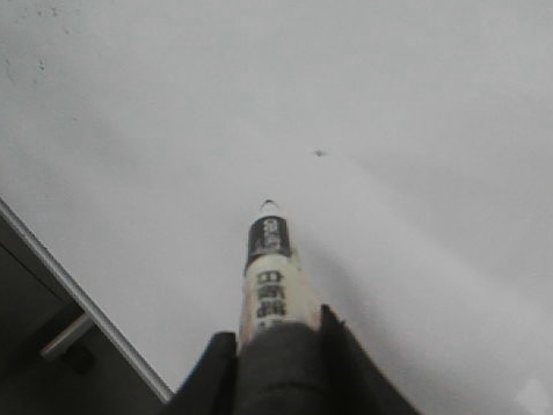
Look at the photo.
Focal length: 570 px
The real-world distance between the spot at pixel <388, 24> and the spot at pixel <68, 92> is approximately 27.3 centimetres.
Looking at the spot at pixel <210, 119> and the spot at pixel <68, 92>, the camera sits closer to the spot at pixel <210, 119>.
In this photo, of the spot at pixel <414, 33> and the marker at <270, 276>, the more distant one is the spot at pixel <414, 33>.
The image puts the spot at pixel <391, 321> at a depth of 28.3 centimetres.
